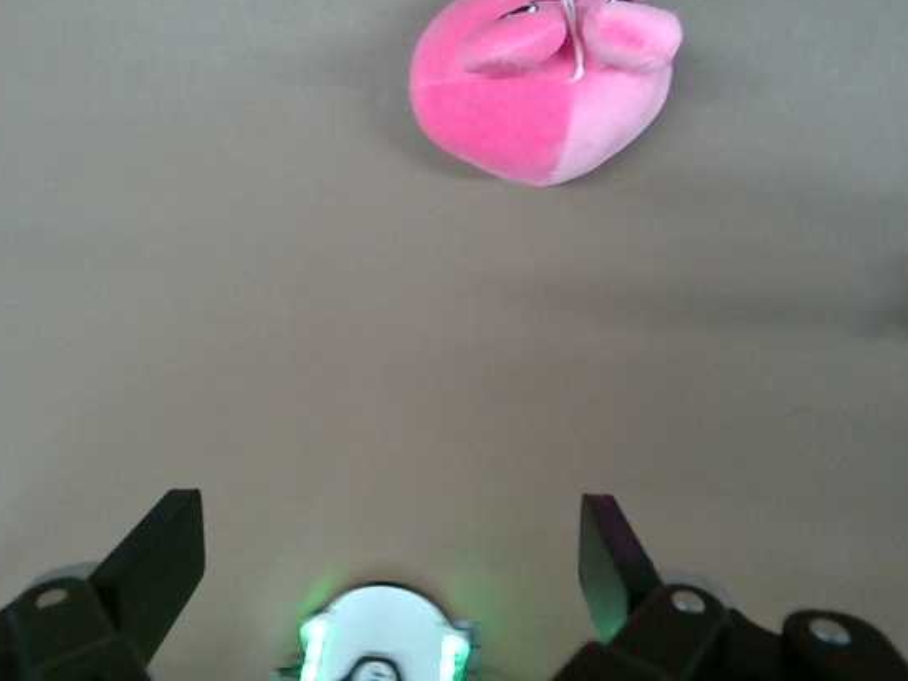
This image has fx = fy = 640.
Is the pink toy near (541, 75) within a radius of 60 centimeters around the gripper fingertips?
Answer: Yes.
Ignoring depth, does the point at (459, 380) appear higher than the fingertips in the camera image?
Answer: Yes.
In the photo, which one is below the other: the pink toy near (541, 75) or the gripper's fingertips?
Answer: The gripper's fingertips.
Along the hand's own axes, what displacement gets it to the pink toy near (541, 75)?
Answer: 7.4 centimeters right; 17.0 centimeters up; 22.8 centimeters forward.
